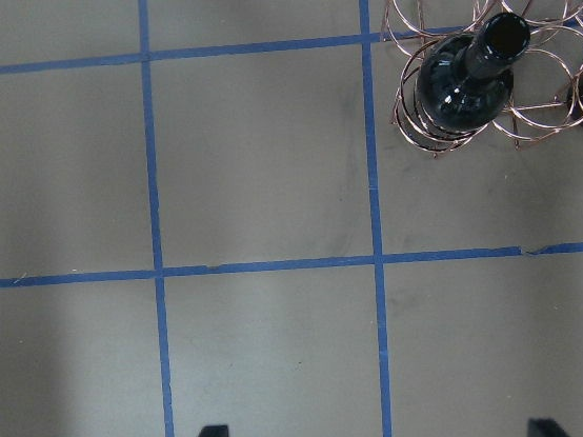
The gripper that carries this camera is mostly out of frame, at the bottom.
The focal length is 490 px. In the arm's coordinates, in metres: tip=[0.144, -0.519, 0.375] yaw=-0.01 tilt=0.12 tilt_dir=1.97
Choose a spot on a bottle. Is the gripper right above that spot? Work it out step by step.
Bottle: at (466, 79)
Spot straight below the gripper: (368, 311)
Error right in the image ≈ 0.069 m
Error up in the image ≈ 0.180 m
Image right, in the arm's axes = (cos(yaw), sin(yaw)) = (cos(-0.01), sin(-0.01)) = (1.000, -0.010)
Image up, in the arm's axes = (-sin(yaw), cos(yaw)) = (0.010, 1.000)
Move = error right × image right + error up × image up = 0.069 × (1.000, -0.010) + 0.180 × (0.010, 1.000) = (0.071, 0.179) m
New position = tip + move = (0.144, -0.519) + (0.071, 0.179) = (0.215, -0.340) m
Distance to move = √(0.071² + 0.179²) = 0.193 m
Lined up (within 0.02 m)? 0.193 ≥ 0.02, so no
